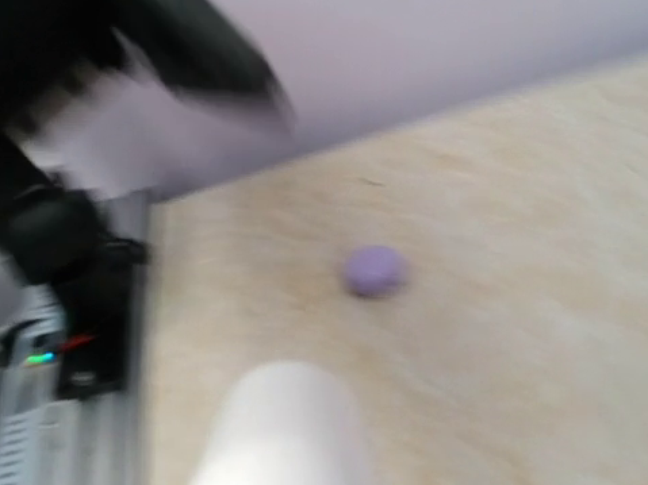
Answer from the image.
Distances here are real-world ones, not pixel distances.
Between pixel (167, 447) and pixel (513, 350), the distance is twenty-five centimetres.
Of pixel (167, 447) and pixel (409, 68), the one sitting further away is pixel (409, 68).
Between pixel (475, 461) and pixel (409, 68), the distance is forty-nine centimetres.
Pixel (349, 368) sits forty-nine centimetres from the camera.
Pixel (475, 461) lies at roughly forty centimetres from the camera.
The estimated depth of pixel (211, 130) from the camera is seventy-six centimetres.
